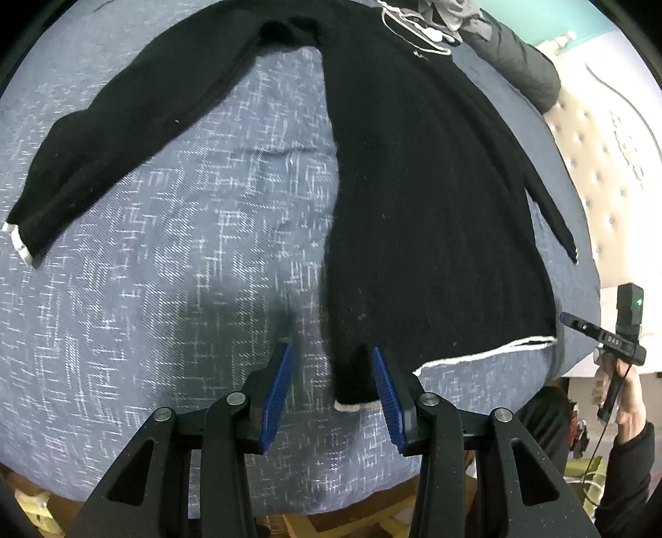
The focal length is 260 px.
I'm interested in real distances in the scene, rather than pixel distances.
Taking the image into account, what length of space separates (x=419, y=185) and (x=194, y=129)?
0.20 meters

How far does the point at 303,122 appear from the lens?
0.605 feet

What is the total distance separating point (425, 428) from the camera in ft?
0.21

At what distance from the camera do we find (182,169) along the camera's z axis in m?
0.14

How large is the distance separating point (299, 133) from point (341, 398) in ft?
0.66

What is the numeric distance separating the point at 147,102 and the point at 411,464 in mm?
357

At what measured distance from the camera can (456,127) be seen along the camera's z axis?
0.911 feet

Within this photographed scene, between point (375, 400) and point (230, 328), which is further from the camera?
point (375, 400)

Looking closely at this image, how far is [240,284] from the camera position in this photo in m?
0.14

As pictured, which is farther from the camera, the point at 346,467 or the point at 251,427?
the point at 346,467

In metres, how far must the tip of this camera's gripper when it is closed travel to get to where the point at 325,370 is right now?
0.04

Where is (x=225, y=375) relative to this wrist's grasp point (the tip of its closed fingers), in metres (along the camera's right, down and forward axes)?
(-0.060, 0.018, 0.001)

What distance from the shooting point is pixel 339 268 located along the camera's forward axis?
0.17 meters

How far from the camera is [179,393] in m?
0.12

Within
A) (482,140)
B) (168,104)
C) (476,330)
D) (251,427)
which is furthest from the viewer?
(482,140)

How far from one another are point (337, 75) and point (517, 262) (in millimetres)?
328

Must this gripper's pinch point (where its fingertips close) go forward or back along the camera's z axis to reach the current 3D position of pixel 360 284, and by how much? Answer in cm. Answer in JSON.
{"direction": "forward", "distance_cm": 4.5}

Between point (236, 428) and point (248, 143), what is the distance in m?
0.18

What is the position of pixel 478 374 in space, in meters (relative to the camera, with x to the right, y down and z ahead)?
(0.159, 0.097, 0.229)

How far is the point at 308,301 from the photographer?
0.535ft

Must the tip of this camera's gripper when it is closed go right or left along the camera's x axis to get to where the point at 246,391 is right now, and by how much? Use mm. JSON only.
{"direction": "left", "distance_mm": 28}

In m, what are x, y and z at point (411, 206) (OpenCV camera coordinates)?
(0.069, -0.066, 0.205)

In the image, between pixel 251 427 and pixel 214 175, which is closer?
pixel 251 427

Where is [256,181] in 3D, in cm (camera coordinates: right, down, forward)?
(-5.1, -7.0, 16.1)

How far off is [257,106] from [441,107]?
0.838ft

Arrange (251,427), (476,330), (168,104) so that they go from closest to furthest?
1. (251,427)
2. (168,104)
3. (476,330)

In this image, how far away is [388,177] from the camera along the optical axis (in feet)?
0.66
